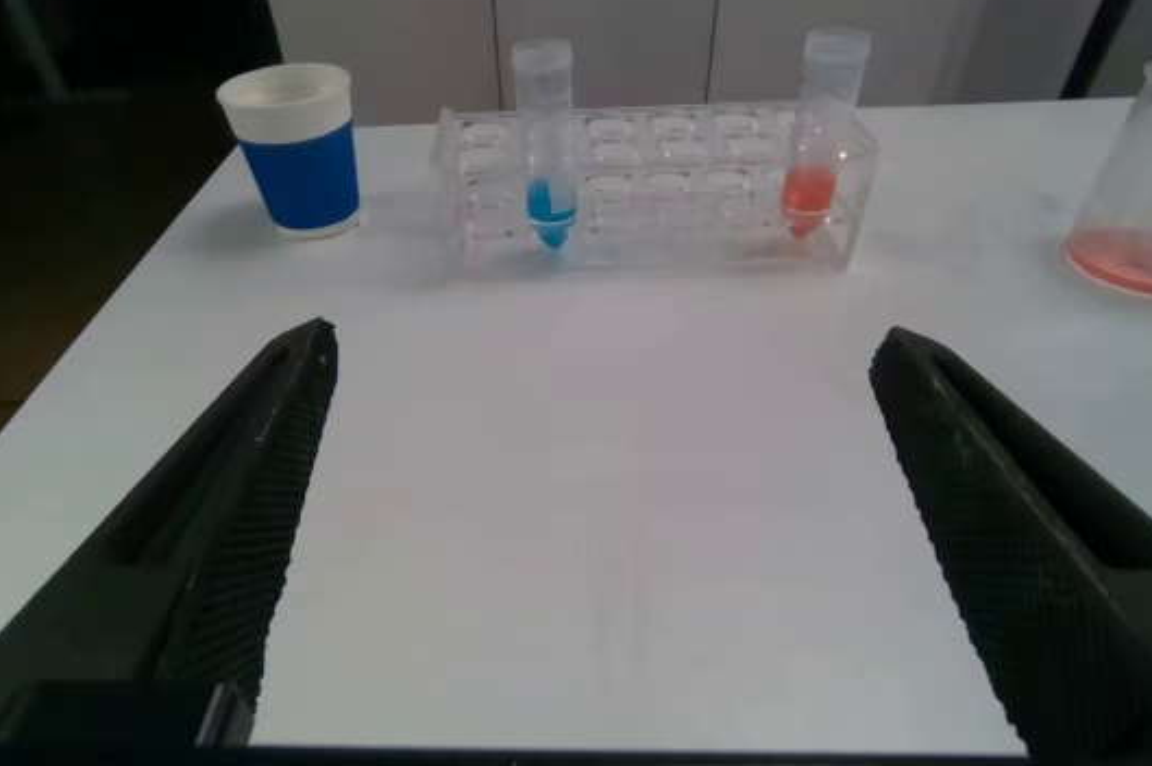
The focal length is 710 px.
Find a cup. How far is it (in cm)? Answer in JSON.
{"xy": [297, 166], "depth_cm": 42.6}
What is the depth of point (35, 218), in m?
2.13
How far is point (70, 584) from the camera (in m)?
0.07
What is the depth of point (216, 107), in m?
2.71
